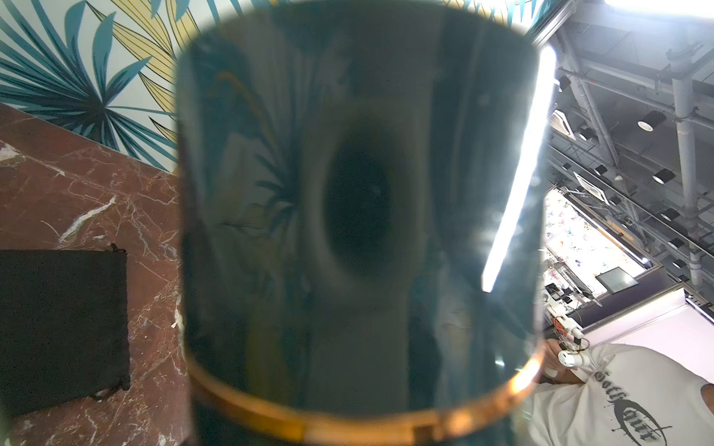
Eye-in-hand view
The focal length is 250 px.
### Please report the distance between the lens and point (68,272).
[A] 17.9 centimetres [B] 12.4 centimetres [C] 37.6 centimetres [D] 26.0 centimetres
[C]

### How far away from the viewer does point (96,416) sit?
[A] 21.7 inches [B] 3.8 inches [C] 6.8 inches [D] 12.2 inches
[D]

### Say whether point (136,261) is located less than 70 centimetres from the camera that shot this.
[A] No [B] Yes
[B]

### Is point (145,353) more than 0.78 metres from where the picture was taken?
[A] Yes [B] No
[B]

